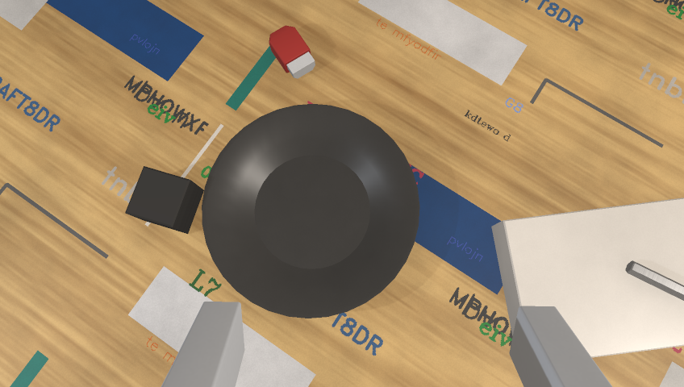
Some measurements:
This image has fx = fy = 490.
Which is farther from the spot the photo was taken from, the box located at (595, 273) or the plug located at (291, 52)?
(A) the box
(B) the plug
(B)
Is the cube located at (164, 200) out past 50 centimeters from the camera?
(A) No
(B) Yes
(A)
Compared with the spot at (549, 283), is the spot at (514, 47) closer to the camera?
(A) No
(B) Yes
(A)
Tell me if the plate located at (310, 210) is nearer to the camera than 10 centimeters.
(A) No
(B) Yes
(A)
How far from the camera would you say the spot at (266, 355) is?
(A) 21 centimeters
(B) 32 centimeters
(B)
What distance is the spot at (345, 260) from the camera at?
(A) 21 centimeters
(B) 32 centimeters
(B)
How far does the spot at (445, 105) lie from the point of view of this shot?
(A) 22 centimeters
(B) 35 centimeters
(B)
